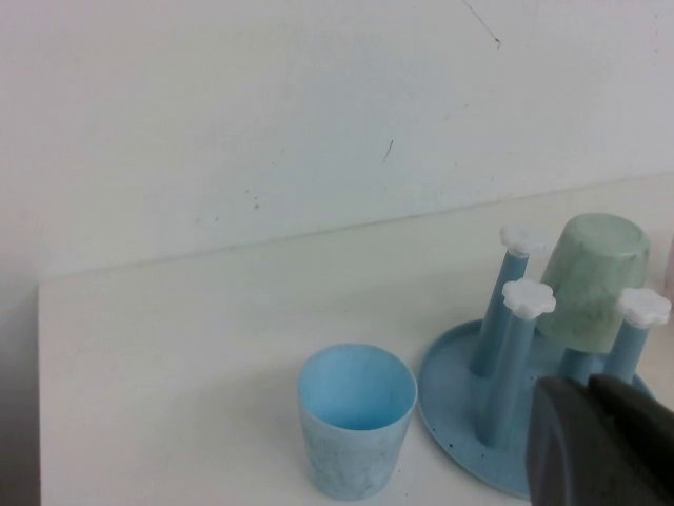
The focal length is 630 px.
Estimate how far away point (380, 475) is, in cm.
42.8
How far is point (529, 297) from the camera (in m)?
0.41
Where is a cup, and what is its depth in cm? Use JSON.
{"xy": [356, 390], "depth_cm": 45.5}
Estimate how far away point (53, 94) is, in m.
0.53
